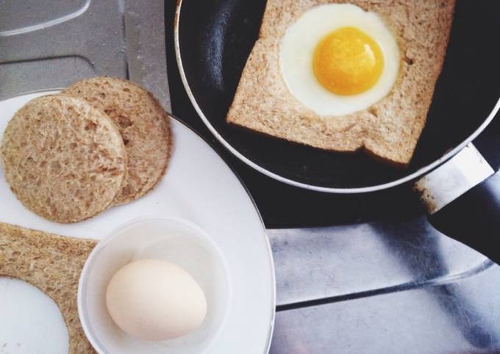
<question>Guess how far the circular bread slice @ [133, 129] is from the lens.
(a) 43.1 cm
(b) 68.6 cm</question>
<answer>(a)</answer>
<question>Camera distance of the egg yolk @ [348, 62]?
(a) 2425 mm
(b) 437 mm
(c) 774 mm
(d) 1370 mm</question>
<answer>(b)</answer>
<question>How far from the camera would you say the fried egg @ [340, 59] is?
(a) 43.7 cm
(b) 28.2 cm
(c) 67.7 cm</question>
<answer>(a)</answer>
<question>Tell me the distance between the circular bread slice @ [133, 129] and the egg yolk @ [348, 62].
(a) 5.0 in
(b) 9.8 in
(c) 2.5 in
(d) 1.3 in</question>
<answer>(a)</answer>
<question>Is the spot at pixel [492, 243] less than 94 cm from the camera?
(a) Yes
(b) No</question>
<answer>(a)</answer>
